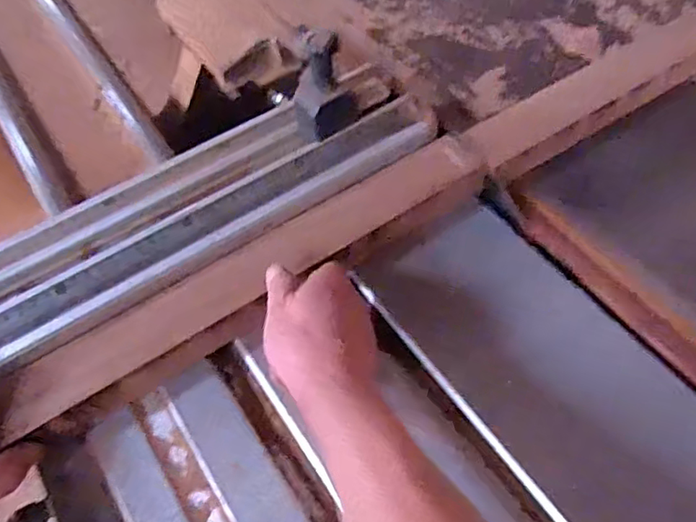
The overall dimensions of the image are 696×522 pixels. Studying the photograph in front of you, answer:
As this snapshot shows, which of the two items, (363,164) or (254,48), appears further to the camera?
(254,48)

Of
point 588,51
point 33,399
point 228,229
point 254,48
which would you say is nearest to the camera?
point 33,399

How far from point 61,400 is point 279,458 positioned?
0.152m

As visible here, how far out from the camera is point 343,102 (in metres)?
0.483

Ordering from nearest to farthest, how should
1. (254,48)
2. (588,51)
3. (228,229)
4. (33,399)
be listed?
(33,399) < (228,229) < (588,51) < (254,48)

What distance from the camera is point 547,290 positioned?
45.8 cm

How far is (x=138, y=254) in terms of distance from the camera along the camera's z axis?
17.18 inches

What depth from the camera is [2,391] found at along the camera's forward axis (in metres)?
0.396

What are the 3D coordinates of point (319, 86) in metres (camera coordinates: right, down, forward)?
(-0.022, -0.134, 0.446)

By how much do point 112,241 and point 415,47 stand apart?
395mm

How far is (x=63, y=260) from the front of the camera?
431 millimetres

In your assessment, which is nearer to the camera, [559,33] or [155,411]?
[155,411]

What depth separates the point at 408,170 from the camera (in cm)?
49.9

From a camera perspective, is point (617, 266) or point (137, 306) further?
point (617, 266)

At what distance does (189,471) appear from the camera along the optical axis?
403mm

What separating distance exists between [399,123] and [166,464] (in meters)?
0.329

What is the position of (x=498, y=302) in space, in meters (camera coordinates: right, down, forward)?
(0.119, 0.033, 0.452)

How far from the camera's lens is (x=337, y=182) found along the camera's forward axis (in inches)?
19.12

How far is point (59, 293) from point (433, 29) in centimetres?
48.5

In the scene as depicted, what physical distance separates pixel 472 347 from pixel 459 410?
0.160 ft

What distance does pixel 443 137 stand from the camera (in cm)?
51.4

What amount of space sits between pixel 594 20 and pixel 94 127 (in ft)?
2.017

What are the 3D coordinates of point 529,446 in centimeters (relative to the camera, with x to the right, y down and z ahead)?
(12.8, 13.0, 39.8)
